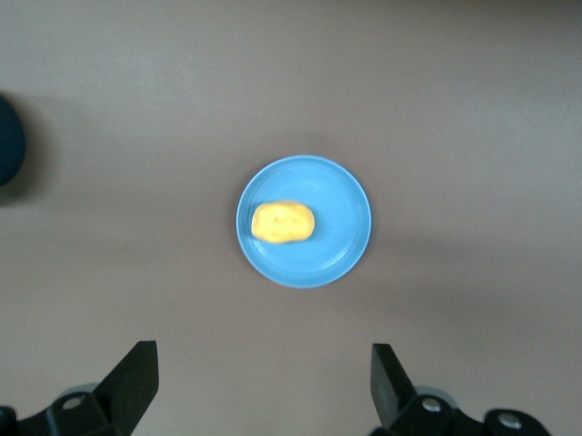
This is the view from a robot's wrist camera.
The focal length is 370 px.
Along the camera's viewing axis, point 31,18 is 52.0 cm out.
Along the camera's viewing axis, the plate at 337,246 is 56.2 cm out.
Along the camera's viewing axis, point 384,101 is 52.5 cm out.
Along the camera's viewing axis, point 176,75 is 52.8 cm out.
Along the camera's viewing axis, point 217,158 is 54.8 cm out.
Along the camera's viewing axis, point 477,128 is 52.7 cm out.
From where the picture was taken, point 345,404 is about 61.7 cm away.
